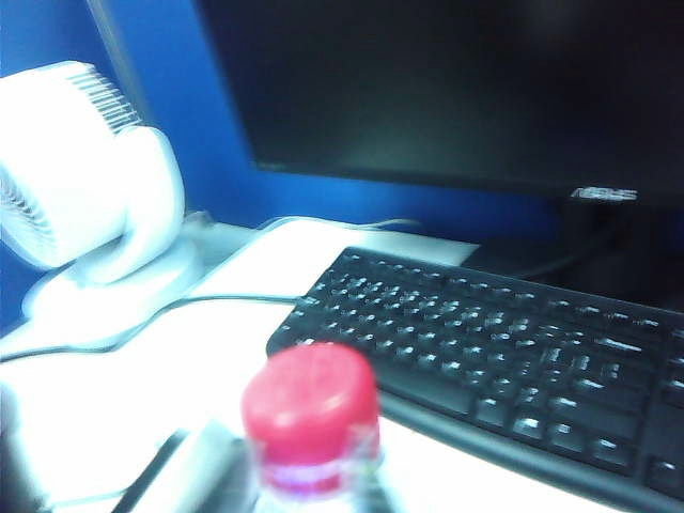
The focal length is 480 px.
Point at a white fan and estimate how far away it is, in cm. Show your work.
Location: (91, 186)
Edges: (57, 63), (121, 331)
Size in pixels = √((121 - 57)² + (331 - 63)²) = 276 px
Actual size ≈ 31.0 cm
Distance from the camera = focal length × actual size / size in pixels = 480 × 31.0 / 276 = 53.9 cm
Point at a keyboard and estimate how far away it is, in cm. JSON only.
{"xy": [554, 384], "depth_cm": 32.9}
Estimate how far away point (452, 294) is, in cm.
41.6
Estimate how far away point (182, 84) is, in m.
0.689
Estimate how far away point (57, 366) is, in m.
0.576
